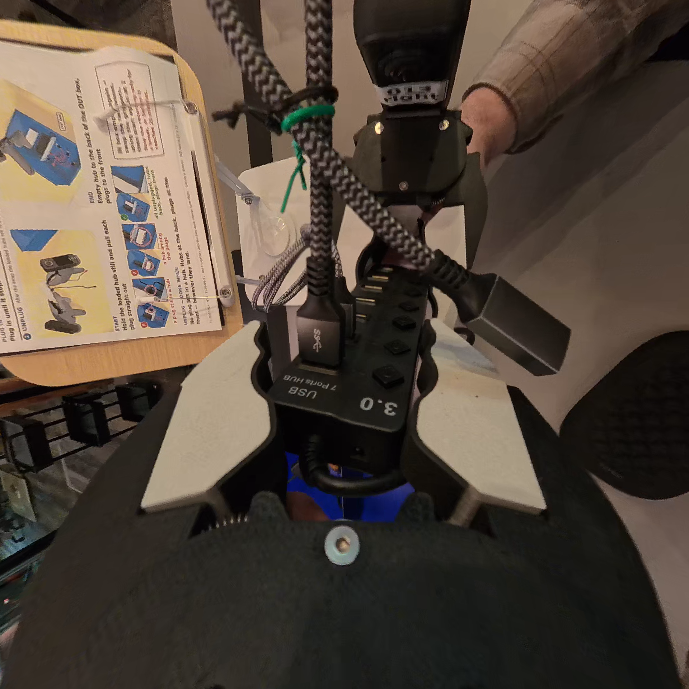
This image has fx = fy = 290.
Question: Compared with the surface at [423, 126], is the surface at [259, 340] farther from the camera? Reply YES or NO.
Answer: NO

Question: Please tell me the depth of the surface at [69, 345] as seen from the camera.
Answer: The surface at [69, 345] sits about 30.3 cm away.

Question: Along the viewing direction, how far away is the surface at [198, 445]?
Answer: 7.0 cm from the camera.

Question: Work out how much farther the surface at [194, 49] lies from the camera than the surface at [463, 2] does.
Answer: The surface at [194, 49] is 38.7 cm farther back.

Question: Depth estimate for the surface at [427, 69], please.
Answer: Approximately 13.5 cm.

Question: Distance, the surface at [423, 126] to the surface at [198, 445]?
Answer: They're about 21.5 cm apart.

